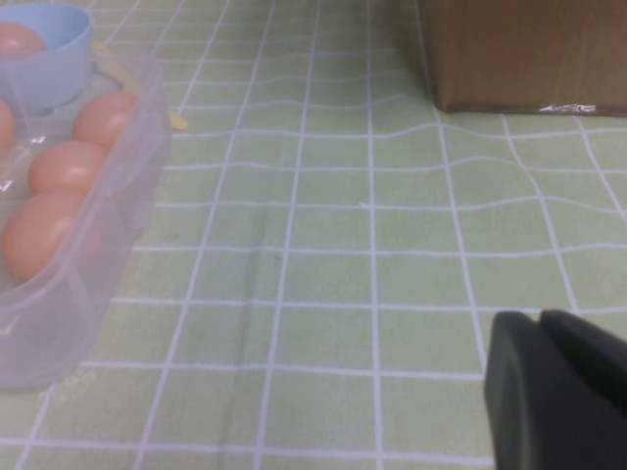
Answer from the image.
Question: Give the pixel coordinates of any box.
Answer: (109, 234)

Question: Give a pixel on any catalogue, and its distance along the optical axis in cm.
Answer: I can't spot any catalogue.

